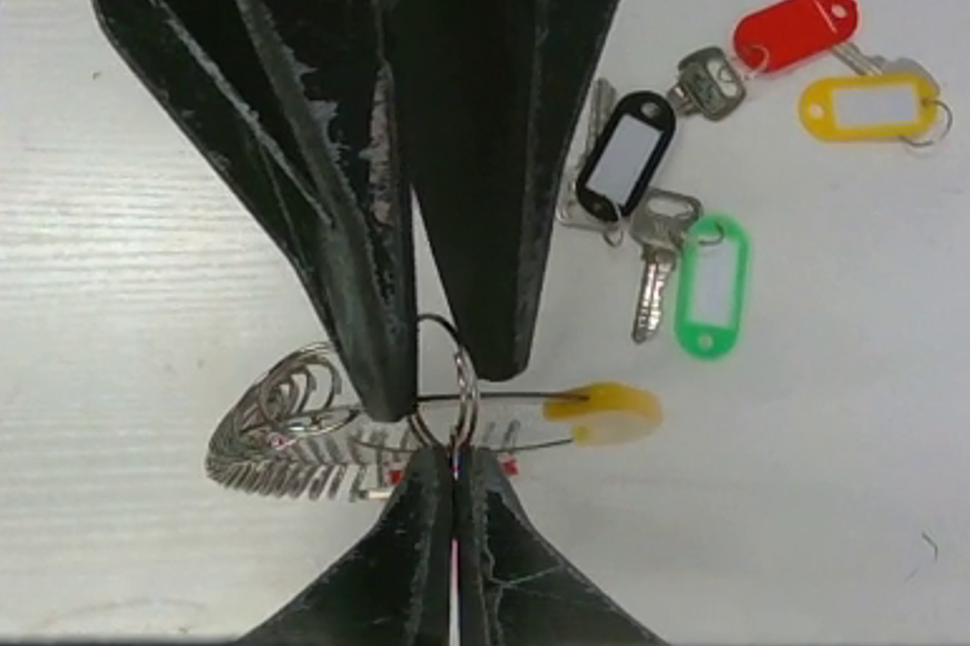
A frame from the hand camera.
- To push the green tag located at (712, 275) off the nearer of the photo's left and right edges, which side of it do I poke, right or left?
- left
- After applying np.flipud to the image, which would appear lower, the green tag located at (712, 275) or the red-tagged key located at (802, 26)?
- the red-tagged key
